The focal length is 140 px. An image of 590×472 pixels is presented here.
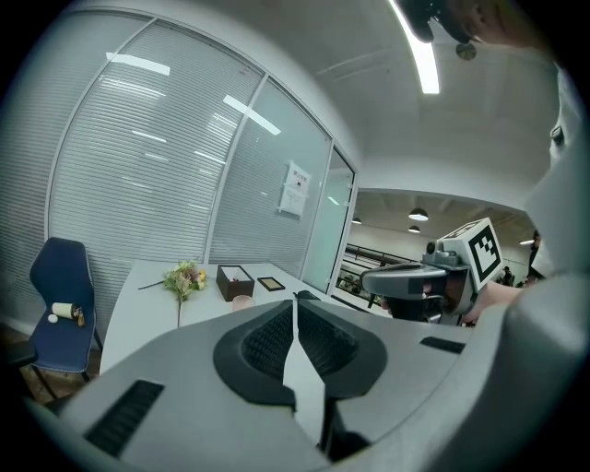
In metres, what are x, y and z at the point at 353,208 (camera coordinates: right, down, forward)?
(1.109, -0.477, 2.470)

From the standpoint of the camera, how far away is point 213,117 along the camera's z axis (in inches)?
26.44

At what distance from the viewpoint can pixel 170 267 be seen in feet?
2.011

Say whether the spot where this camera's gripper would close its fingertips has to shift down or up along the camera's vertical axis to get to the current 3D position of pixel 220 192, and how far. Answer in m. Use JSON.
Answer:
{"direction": "up", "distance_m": 0.330}

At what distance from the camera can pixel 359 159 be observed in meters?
2.316

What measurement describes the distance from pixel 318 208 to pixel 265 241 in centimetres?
80.2

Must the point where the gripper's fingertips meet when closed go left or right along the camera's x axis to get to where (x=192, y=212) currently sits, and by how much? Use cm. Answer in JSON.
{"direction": "left", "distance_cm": 63.6}

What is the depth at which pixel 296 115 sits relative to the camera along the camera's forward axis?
1140 mm

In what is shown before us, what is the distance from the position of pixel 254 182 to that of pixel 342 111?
2.002m

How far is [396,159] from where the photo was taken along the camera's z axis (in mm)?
2046

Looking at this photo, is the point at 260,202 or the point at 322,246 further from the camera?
the point at 322,246

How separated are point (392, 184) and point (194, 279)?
288.2 cm

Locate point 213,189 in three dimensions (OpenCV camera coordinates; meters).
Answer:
(-0.524, -0.291, 0.805)

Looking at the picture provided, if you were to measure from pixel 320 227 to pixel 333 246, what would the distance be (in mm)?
588

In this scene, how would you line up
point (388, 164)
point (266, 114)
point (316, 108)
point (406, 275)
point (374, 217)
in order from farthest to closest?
point (374, 217)
point (388, 164)
point (316, 108)
point (266, 114)
point (406, 275)

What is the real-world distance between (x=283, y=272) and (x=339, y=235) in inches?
63.60

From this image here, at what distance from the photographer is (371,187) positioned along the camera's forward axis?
7.685 feet

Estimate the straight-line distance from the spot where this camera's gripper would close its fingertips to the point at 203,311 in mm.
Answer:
508

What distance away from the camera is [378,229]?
4.522 m

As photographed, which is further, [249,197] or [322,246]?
[322,246]

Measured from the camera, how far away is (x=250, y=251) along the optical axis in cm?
110.5

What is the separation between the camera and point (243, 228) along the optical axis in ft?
3.369

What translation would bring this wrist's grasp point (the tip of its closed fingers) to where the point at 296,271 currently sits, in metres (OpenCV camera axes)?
(0.015, 0.384, 1.482)

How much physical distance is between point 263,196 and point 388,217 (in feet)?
15.128

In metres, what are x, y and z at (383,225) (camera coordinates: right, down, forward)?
(3.070, -0.302, 4.284)

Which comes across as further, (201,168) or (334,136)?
(334,136)

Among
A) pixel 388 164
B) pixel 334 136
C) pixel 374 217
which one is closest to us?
pixel 334 136
